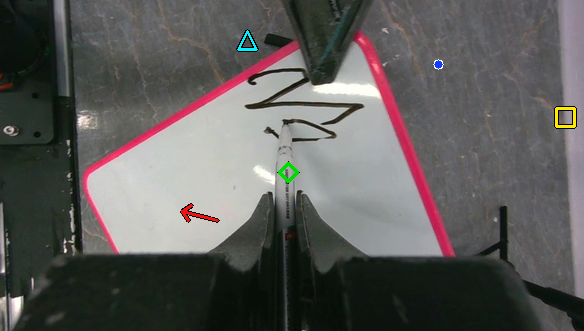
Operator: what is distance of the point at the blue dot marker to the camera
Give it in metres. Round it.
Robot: 0.43 m.
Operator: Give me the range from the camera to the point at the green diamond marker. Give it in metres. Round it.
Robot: 0.16 m.
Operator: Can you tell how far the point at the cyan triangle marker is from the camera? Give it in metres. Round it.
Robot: 0.36 m.
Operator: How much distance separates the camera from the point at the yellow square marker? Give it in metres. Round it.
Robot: 0.48 m.
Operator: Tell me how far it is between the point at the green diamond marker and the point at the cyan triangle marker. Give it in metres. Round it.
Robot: 0.27 m.
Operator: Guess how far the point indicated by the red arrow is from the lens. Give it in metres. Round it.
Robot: 0.24 m.
